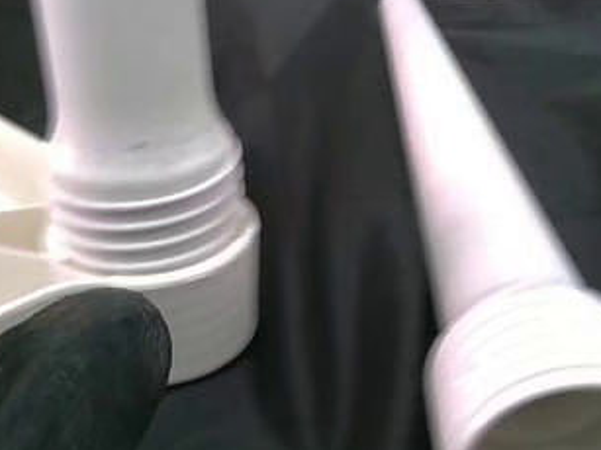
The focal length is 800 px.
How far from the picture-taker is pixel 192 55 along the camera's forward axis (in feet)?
0.574

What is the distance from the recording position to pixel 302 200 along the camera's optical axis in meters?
0.274

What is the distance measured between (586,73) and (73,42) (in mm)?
286

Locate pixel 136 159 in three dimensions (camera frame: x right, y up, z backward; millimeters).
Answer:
(-36, 14, -174)

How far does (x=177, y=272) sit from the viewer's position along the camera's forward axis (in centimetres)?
18.6

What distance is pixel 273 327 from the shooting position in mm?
222

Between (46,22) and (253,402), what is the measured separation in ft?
0.334

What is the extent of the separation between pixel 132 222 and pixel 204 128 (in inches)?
1.07

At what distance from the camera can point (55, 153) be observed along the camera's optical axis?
17.8 cm

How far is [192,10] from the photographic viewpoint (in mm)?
172

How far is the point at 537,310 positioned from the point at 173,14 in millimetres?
98

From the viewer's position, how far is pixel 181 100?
0.573 ft

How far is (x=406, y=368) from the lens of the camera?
0.670ft

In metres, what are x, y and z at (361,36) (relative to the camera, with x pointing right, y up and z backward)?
(0.032, 0.102, -0.424)

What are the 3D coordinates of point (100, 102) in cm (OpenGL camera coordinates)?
(-4.2, 2.6, -16.8)

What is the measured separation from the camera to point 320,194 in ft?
0.912

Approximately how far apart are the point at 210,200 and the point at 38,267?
0.049 m
